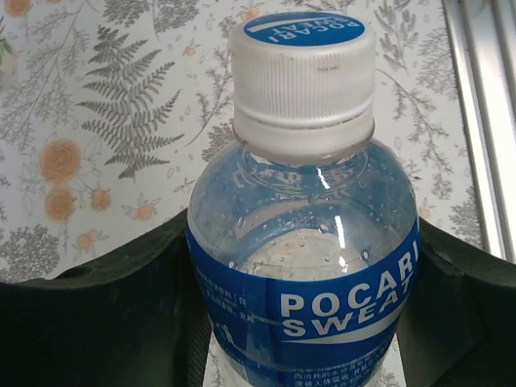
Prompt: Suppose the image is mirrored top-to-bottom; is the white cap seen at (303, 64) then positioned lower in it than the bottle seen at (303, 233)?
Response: Yes

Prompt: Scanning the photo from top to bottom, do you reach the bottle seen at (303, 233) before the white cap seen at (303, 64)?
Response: No

